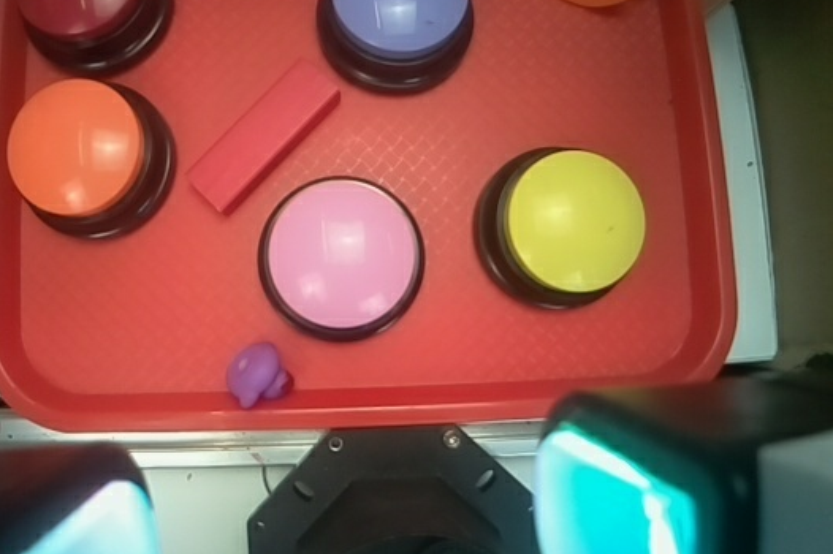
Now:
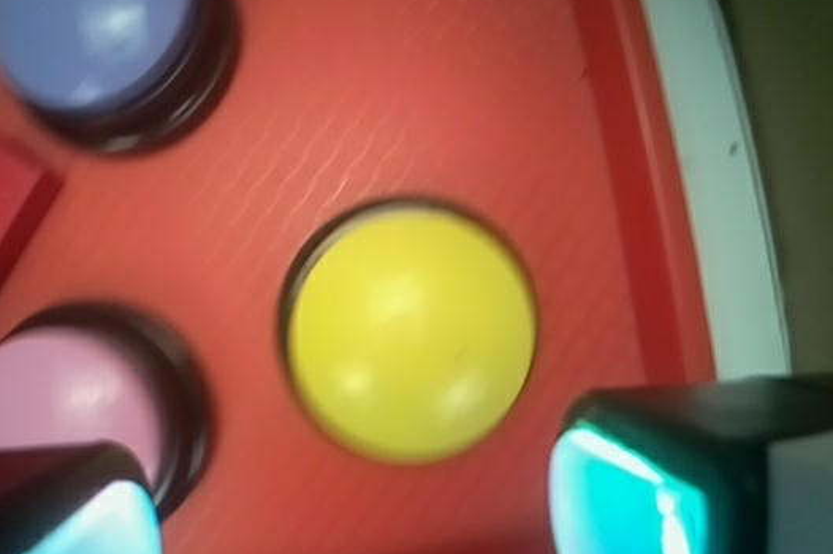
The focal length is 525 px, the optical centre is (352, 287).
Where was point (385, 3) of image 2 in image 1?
[560, 36]
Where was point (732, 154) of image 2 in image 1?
[749, 166]
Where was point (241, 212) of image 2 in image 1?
[457, 143]
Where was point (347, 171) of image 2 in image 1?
[527, 131]
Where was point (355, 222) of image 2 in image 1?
[547, 152]
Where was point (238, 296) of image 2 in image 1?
[448, 195]
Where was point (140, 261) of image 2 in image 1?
[386, 162]
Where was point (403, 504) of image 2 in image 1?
[535, 346]
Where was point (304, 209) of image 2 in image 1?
[497, 149]
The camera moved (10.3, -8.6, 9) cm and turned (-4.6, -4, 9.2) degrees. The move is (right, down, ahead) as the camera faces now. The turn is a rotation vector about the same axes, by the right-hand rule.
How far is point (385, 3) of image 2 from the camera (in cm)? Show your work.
Match in image 1: (560, 36)
Lens distortion: small
With the camera's turn undone = (560, 36) rotated by (4.6, 4, -9.2) degrees = (564, -62)
Shift in x = 564 − 385 = 179 px
Pixels from centre = 564 − 352 = 212 px
Depth = (focal length × move right − pixels from centre × move ahead) / shift = (525 × 10.3 − 212 × 9) / 179 = (5407.5 − 1908) / 179 = 3499.5 / 179 = 19.6 cm
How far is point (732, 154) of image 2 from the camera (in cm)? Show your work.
Match in image 1: (749, 166)
Lens distortion: too large to triangulate
Estimated depth ≈ 18.8 cm
